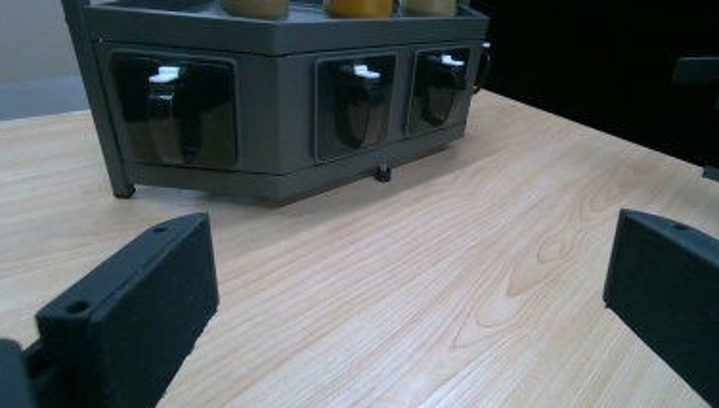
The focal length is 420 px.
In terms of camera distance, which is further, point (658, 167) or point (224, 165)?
point (658, 167)

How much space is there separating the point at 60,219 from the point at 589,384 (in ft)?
1.470

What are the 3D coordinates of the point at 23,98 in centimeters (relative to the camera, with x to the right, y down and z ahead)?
(-114.7, -36.0, 142.6)

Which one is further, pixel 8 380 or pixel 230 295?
pixel 230 295

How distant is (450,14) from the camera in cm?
52.1

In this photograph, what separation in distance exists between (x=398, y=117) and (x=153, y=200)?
0.270 meters

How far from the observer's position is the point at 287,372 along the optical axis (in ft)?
0.864

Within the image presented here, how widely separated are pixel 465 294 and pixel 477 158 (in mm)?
299

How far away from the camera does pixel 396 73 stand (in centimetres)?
43.0

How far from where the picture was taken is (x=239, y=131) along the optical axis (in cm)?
36.8

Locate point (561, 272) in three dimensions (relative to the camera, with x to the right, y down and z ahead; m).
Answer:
(0.188, 0.064, 0.382)

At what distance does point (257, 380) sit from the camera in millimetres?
256

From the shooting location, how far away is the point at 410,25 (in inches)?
16.26

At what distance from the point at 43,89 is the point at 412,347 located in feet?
5.387

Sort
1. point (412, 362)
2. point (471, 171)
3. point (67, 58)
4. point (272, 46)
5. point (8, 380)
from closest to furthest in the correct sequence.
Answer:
point (8, 380)
point (412, 362)
point (272, 46)
point (471, 171)
point (67, 58)

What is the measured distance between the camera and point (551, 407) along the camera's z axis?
25.9 centimetres

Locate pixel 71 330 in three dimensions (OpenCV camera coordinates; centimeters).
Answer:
(-4.0, 1.8, 5.8)

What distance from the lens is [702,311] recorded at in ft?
0.243

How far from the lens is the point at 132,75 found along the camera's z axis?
1.128 ft

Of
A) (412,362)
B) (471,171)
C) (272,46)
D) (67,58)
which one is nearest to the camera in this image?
(412,362)

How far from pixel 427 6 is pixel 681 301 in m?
0.498

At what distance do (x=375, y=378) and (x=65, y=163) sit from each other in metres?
0.415

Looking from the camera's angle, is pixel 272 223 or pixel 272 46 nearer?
pixel 272 46
